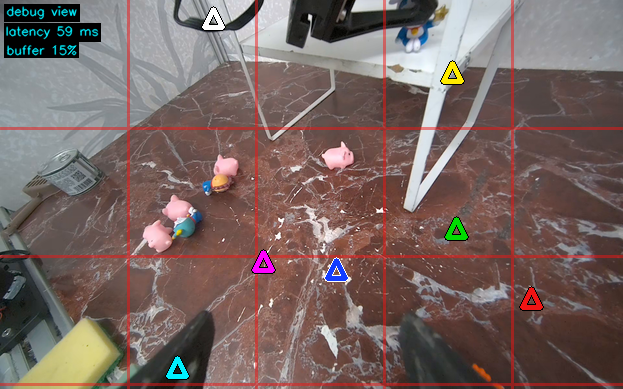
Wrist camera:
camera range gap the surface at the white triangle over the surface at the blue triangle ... 489 millimetres.
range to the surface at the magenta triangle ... 287 millimetres.
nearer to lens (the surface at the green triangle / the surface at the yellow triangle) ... The surface at the yellow triangle.
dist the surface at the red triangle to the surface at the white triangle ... 1001 millimetres.
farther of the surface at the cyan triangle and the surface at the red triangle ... The surface at the red triangle.
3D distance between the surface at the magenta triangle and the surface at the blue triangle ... 96 millimetres.
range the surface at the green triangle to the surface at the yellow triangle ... 175 millimetres.
